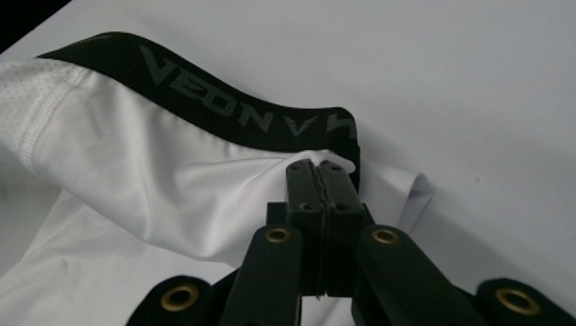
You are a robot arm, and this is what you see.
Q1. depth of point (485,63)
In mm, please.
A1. 176 mm

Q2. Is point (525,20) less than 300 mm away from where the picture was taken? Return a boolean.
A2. true

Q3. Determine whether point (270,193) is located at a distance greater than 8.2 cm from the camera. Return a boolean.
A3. true

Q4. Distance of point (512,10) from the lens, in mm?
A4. 188 mm

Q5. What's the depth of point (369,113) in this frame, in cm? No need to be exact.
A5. 18 cm

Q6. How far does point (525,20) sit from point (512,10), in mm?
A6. 11 mm

